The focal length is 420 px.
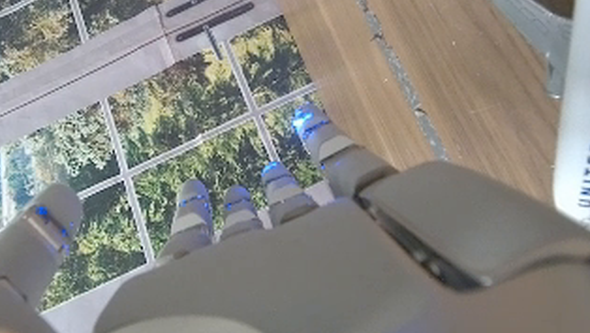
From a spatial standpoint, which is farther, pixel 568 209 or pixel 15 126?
pixel 15 126

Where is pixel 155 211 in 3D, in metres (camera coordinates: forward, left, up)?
(0.548, 0.190, -0.055)

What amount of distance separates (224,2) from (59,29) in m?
0.27

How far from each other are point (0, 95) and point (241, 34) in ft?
1.25

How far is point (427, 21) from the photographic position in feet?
0.84

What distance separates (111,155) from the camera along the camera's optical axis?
561 mm

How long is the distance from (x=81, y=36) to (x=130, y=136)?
18.1 cm

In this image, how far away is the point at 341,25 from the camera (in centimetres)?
39.5

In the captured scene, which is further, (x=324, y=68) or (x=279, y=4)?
(x=279, y=4)

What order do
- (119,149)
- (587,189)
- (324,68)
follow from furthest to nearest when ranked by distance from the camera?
(119,149), (324,68), (587,189)

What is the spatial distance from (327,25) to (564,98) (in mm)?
300

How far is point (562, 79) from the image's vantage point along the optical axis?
16.7 cm

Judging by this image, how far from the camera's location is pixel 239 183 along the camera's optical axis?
1.838 ft

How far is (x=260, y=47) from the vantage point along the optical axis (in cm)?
60.1

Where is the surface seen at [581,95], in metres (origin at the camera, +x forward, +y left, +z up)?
(0.147, -0.087, 0.021)

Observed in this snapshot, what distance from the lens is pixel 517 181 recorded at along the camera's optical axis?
0.24 m

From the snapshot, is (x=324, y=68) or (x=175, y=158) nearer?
(x=324, y=68)

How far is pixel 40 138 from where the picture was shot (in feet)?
1.84

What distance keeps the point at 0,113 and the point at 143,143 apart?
0.773 feet

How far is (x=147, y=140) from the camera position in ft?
1.86

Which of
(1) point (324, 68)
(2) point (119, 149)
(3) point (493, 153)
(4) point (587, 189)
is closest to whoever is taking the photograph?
(4) point (587, 189)

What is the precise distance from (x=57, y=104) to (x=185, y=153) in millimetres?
214

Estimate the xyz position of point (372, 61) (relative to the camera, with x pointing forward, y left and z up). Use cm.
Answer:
(35.5, -6.1, 8.0)
